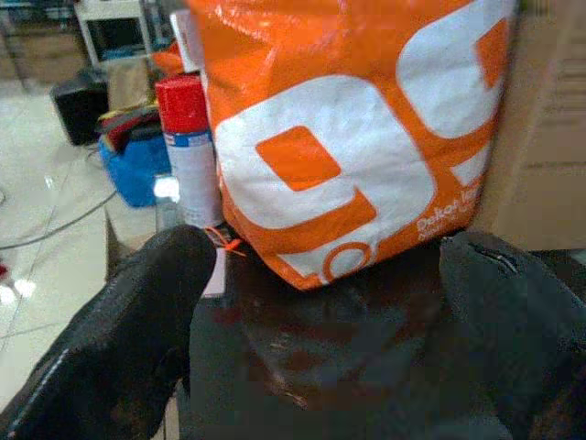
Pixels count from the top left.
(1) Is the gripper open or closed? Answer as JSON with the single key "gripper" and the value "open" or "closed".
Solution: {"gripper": "open"}
(2) Need depth of the spot at pixel <290, 329> from the camera.
Solution: 0.363 m.
(3) Compare the depth of the spot at pixel <348, 177> and the spot at pixel <155, 314>; which is closer to the camera?
Solution: The spot at pixel <155, 314>.
(4) Depth of the spot at pixel <102, 317> from the viewer?
Solution: 0.062 m.
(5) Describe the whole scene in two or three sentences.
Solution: A large orange bag with white lettering stands on a dark, glossy surface, with a red-capped spray can to its left and a tan box behind it on the right. Two black gripper fingers reach in from the lower corners. In the background is a light tiled floor with a cable and assorted items, including something bright blue.
(6) depth check: the spot at pixel <319, 115> beyond the red-capped spray can at <188, 146>?
Solution: No.
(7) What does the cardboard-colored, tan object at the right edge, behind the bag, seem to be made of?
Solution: It seems to be made of cardboard.
